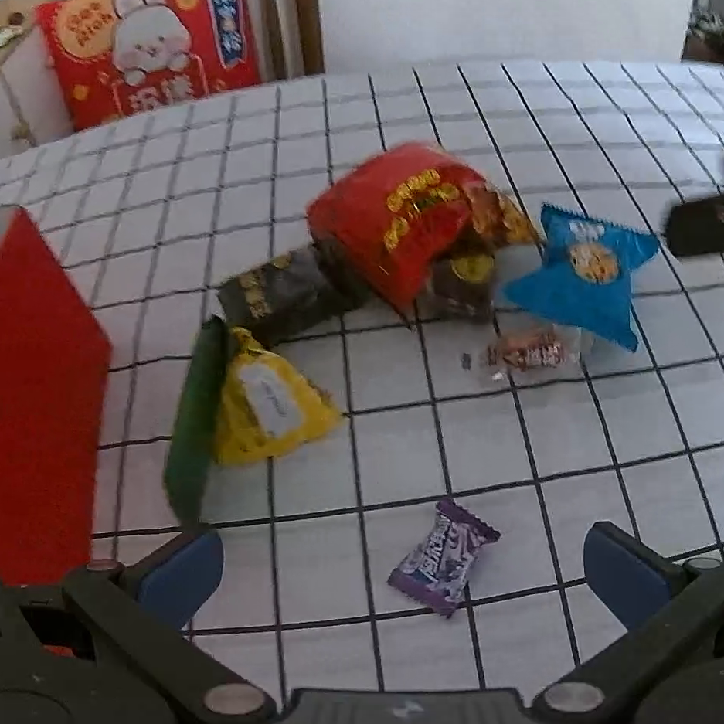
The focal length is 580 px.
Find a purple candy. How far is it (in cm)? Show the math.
Location: (444, 558)
Endpoints: (417, 602), (474, 515)
Apparent size = √((474 − 417)² + (602 − 515)²) = 104 px
Real size ≈ 4.1 cm
Depth = focal length × real size ÷ apparent size = 580 × 4.1 ÷ 104 = 22.9 cm
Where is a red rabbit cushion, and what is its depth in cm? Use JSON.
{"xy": [157, 42], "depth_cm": 73.6}
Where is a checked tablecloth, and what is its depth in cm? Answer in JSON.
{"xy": [682, 417], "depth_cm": 25.4}
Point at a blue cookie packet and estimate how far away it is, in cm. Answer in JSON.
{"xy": [589, 274], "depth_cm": 25.8}
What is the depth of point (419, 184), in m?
0.258
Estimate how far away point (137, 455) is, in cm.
25.7
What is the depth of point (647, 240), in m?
0.287
